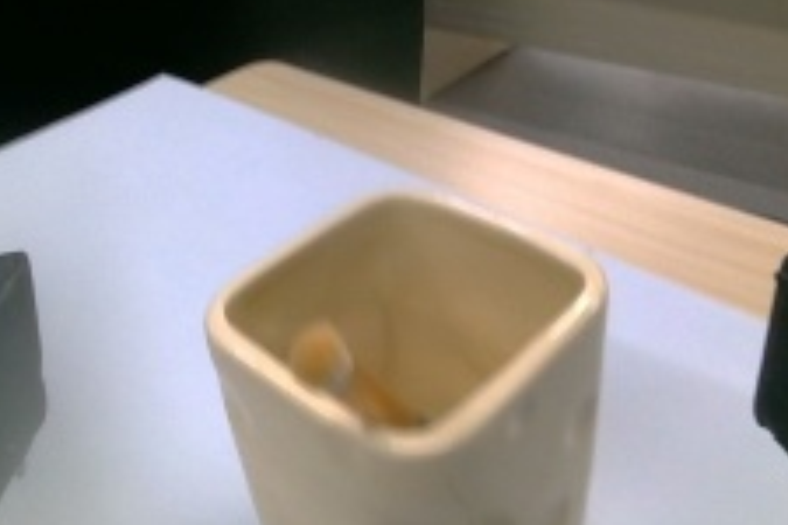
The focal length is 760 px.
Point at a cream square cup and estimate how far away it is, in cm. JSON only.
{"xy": [422, 519], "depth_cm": 16.6}
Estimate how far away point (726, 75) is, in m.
1.332
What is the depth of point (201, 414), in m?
0.316
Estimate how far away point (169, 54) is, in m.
1.177
